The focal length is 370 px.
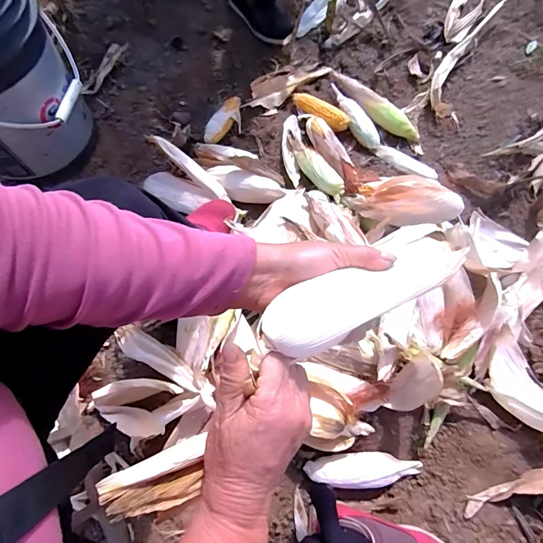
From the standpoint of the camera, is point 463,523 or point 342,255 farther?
point 463,523

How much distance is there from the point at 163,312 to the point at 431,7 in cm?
131.4

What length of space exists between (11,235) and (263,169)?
0.661m

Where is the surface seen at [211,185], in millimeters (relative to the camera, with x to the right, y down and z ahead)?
(-135, -193, 827)

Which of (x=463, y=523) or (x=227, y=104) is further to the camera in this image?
(x=227, y=104)

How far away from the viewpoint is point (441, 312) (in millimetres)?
764

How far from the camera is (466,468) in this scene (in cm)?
70.4

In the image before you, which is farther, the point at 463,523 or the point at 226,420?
the point at 463,523

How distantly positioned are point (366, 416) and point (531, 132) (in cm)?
84.3

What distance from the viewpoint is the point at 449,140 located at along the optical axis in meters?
0.953

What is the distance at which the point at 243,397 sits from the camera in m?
0.276

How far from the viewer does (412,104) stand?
99.2 centimetres

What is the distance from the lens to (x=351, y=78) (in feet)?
3.338

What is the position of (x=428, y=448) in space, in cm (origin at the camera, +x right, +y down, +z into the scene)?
(31.5, 35.5, 74.0)

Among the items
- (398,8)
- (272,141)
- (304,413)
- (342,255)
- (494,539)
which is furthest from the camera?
(398,8)

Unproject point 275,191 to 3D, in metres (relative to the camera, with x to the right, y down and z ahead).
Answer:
(0.008, -0.182, 0.837)

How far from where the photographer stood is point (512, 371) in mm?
750

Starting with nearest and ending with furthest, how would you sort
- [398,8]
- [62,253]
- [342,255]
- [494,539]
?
[62,253] < [342,255] < [494,539] < [398,8]

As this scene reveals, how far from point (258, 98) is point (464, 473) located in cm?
100.1

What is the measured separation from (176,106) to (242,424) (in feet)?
3.126

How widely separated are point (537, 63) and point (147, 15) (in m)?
1.117

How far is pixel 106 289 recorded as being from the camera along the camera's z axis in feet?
0.888

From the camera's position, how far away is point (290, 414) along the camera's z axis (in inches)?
10.62
